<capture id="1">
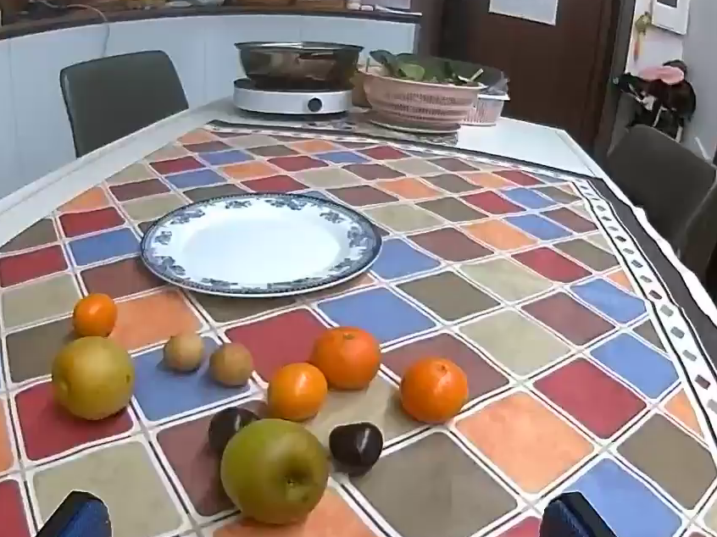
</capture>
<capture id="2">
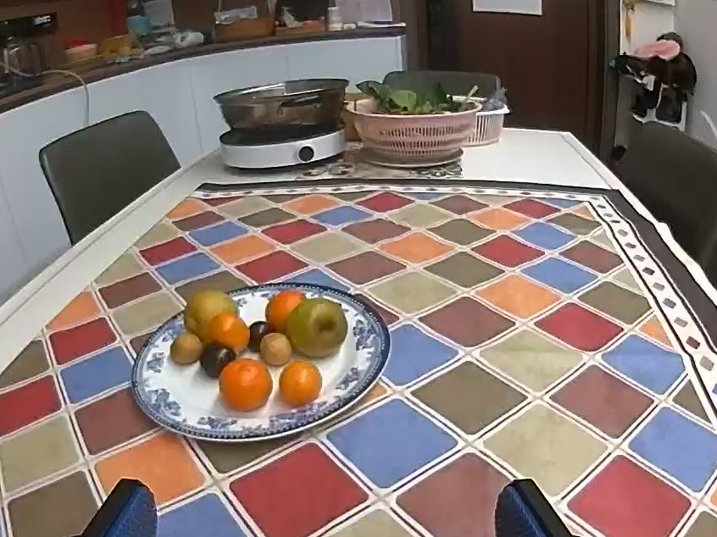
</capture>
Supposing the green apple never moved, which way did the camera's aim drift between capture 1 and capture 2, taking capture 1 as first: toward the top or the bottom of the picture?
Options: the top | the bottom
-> the bottom
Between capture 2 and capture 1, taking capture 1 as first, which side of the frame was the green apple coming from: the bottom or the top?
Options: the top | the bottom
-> the bottom
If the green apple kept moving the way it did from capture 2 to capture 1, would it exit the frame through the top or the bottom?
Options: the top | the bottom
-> the bottom
